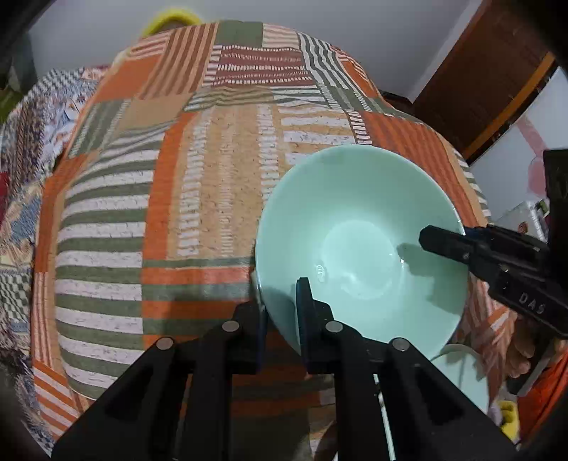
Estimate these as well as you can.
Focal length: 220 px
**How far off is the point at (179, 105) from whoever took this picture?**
252 mm

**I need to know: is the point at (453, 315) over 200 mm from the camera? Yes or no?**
No

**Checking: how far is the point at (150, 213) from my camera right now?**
150 mm

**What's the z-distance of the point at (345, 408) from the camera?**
42 mm

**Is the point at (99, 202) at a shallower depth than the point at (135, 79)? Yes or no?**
Yes

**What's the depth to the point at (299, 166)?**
127 mm

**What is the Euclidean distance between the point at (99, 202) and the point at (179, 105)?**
191 mm

